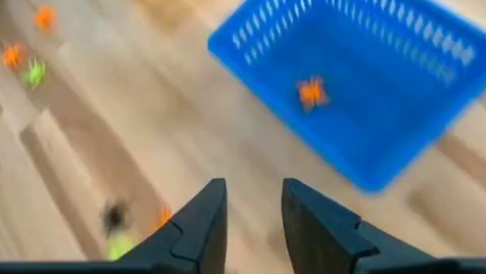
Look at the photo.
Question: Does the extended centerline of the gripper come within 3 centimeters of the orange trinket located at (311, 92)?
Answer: no

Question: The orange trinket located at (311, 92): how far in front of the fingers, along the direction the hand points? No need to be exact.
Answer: 16 centimeters

